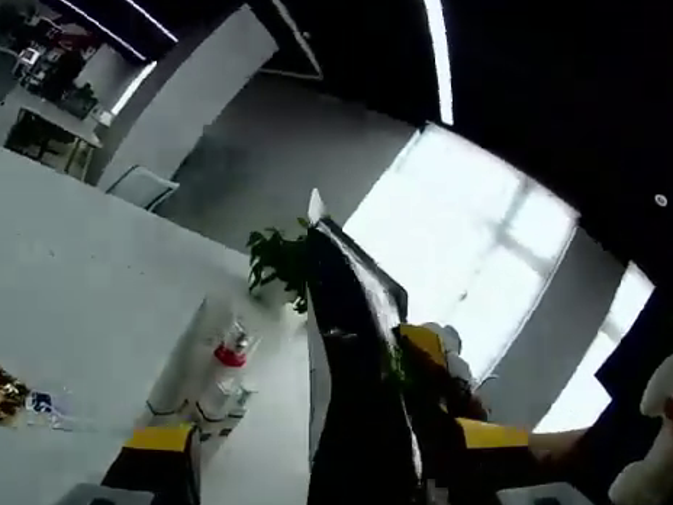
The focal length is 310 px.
Please tell me the depth of the plant at <276, 261> as seen from the camera. Give it in feet.
Approximately 3.5 ft

Which is the closer of the two, the spot at <211, 186> or the spot at <489, 269>?
The spot at <489, 269>

I want the one farther from the camera, the spot at <264, 353> or the spot at <409, 169>.
The spot at <409, 169>

Compare the depth of the spot at <538, 288> and the spot at <231, 376>; which is closer to the camera?
The spot at <231, 376>

